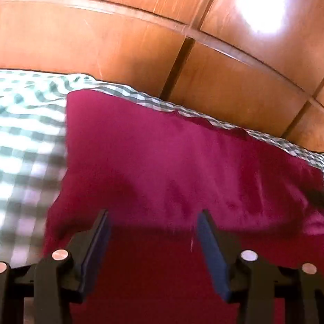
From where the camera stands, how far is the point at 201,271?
16.5 centimetres

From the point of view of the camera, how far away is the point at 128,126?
22.7cm

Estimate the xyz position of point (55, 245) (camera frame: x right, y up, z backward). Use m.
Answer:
(-0.080, -0.063, -0.139)

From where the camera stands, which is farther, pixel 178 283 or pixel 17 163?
pixel 17 163

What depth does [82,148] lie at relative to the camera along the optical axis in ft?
0.625

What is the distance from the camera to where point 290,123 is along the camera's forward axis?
21.58 inches

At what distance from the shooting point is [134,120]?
23.6cm

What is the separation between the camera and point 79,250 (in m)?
0.079

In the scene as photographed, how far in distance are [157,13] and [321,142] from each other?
2.301ft

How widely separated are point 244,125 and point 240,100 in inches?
3.25

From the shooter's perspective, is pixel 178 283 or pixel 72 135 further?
pixel 72 135

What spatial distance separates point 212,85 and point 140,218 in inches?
14.55

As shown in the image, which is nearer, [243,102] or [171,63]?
[171,63]

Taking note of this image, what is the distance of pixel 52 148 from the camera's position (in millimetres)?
208

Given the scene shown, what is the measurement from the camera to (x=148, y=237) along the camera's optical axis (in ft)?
0.555

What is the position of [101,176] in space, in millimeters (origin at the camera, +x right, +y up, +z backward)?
(-52, -12, -179)

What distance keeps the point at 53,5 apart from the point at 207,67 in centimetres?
33.1

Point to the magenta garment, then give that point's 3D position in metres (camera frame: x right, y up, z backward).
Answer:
(186, 174), at (0.026, -0.012, -0.218)
